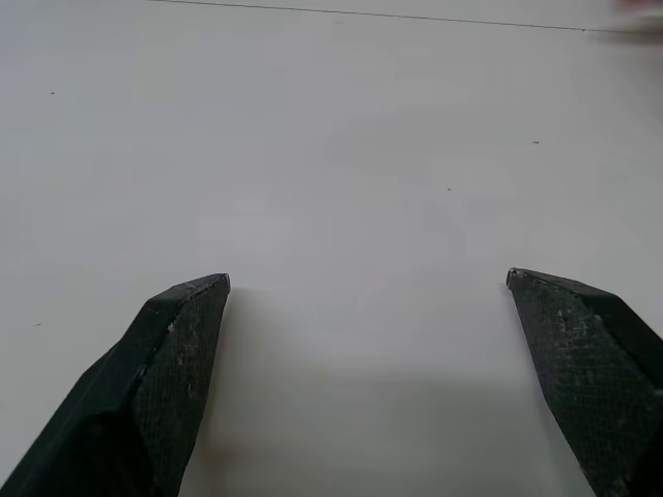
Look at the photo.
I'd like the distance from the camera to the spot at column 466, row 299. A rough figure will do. 112 millimetres.
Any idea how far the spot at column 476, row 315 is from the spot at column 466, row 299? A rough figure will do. 5 millimetres.
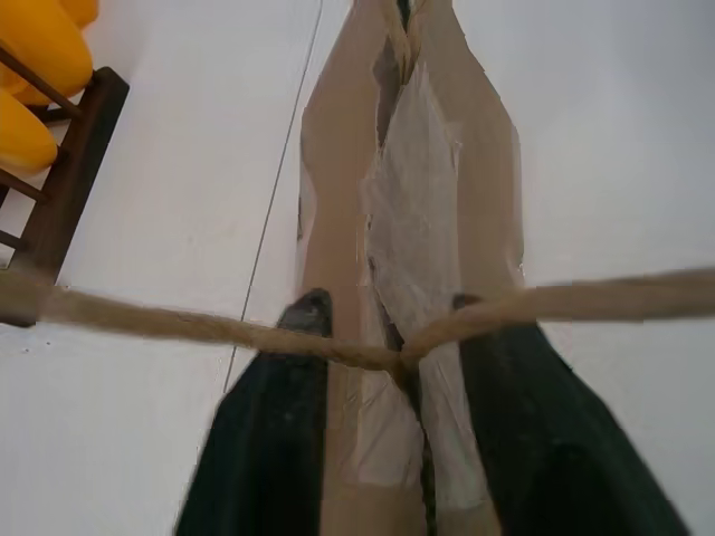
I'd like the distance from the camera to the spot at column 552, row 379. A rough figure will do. 65 millimetres.
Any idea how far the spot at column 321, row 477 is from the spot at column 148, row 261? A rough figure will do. 255 millimetres.
